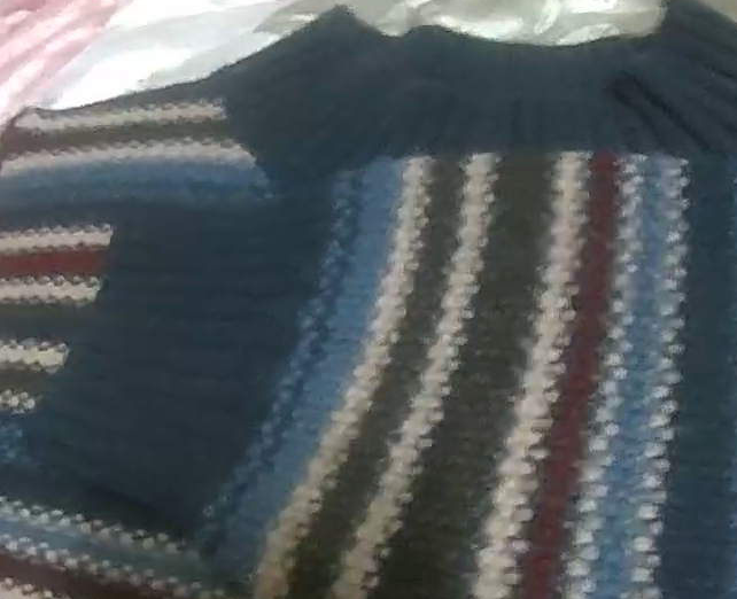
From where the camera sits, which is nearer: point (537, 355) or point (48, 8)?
point (537, 355)

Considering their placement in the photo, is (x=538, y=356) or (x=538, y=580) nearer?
(x=538, y=580)

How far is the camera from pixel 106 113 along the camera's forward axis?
0.889 ft

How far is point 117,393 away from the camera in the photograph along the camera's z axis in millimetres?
191

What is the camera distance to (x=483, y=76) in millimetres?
219

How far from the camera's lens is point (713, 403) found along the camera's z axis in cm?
13.7

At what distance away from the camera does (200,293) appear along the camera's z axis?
0.20 meters

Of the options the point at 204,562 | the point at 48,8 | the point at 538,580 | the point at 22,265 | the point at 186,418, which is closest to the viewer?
the point at 538,580

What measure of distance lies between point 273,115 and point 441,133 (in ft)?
0.20

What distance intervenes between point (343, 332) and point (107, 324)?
3.10 inches

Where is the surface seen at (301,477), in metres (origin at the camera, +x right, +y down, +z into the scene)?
(-0.016, 0.040, 0.158)

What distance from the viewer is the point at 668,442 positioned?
0.14 metres

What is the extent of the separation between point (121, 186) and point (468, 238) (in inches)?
5.15

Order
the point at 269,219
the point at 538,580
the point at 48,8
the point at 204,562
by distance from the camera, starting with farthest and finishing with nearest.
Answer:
the point at 48,8 > the point at 269,219 > the point at 204,562 > the point at 538,580

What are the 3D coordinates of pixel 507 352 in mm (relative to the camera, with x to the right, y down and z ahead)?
(32, 12, 161)

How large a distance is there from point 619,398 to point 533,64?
0.398 ft

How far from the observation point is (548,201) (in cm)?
18.0

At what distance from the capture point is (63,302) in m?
0.22

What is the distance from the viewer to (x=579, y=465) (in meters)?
0.14

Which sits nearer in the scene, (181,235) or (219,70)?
(181,235)

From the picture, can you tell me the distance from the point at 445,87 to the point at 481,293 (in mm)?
83

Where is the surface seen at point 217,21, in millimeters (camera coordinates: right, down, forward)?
(-68, -125, 291)

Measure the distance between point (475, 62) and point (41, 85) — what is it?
21.3 cm
